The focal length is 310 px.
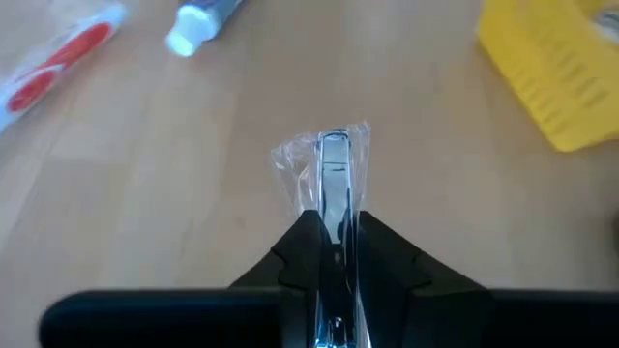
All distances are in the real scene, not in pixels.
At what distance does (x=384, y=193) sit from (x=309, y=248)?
0.288 feet

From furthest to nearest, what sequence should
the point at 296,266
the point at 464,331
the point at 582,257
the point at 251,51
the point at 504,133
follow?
the point at 251,51 → the point at 504,133 → the point at 582,257 → the point at 296,266 → the point at 464,331

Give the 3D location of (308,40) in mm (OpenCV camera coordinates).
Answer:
(0, -83, 196)

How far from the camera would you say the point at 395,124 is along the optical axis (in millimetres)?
171

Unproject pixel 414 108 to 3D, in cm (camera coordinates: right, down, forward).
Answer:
(6.0, -3.6, 17.5)

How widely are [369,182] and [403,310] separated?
99mm

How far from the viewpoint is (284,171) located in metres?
0.16

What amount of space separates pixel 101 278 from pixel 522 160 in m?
0.21

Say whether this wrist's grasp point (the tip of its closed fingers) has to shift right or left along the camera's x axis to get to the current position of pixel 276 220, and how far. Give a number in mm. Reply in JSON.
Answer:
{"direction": "left", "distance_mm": 26}

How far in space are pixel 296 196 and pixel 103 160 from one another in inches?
4.05

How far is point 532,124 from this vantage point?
0.17m

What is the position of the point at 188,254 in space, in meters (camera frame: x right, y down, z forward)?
(-0.055, 0.037, 0.143)

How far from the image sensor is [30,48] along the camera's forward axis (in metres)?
0.19

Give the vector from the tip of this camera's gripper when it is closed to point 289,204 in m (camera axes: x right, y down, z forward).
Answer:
(-0.019, -0.003, 0.043)

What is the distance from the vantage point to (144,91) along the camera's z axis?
0.18 metres

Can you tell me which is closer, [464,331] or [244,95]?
[464,331]

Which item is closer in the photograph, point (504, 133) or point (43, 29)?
point (504, 133)

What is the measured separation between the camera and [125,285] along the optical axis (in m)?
0.14

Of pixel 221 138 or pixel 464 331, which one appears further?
pixel 221 138

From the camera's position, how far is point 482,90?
18.1cm

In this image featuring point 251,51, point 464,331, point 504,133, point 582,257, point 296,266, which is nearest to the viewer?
point 464,331

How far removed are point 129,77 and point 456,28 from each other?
8.11 inches

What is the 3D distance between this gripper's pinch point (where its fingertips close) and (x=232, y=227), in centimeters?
6.1

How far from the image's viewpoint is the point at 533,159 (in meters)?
0.16

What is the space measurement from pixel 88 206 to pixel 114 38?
0.11 meters

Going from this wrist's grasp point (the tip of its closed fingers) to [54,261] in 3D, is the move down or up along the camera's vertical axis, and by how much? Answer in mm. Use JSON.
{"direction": "down", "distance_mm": 22}

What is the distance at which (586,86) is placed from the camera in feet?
0.43
